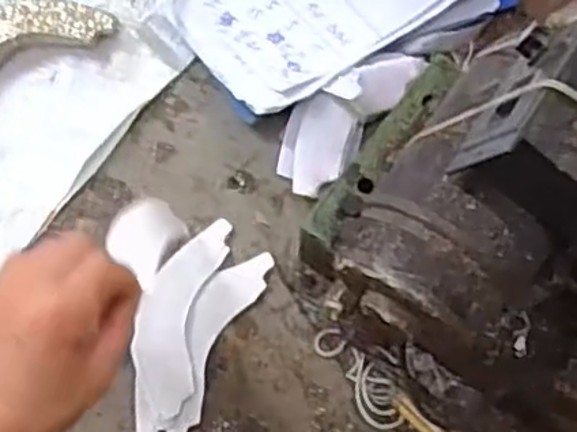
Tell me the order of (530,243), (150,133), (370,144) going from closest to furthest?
(530,243) → (370,144) → (150,133)

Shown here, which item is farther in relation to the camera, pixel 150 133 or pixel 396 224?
pixel 150 133

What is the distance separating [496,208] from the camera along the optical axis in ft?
1.22

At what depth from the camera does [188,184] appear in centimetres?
55.1

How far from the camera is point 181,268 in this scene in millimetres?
530

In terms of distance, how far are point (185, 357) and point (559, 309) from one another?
233mm

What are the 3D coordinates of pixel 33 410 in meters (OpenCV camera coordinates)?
(-0.121, 0.093, 0.369)

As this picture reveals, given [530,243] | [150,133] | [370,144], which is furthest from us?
[150,133]

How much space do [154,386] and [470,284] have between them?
23.3 centimetres

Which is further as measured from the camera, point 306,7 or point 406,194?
point 306,7

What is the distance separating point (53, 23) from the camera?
1.867ft

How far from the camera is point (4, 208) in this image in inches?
21.24

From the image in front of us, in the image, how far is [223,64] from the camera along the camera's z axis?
1.810ft

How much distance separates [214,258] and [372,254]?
7.04 inches

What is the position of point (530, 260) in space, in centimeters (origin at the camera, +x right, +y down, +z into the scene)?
(11.6, 2.1, 38.1)

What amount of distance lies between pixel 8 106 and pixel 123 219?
0.15 m

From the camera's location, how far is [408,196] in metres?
0.38

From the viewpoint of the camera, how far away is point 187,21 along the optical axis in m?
0.56

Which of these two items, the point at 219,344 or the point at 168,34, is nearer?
the point at 219,344

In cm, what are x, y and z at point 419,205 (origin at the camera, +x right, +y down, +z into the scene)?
(6.2, -0.5, 37.6)

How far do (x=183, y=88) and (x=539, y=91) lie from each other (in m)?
0.31

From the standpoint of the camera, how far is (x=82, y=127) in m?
0.56

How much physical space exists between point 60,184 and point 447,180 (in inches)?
11.27
